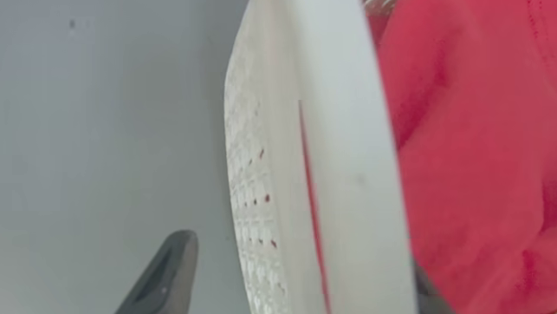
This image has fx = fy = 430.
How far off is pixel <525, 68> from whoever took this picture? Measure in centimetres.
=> 14.7 cm or so.
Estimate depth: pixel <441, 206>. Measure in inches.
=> Somewhere near 5.8 in.
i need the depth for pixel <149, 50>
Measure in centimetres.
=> Around 18.1 cm.
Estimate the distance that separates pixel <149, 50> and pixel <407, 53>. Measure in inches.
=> Estimated: 4.1 in.
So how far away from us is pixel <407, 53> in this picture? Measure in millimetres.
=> Around 149 mm.
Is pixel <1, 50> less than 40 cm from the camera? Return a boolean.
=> True
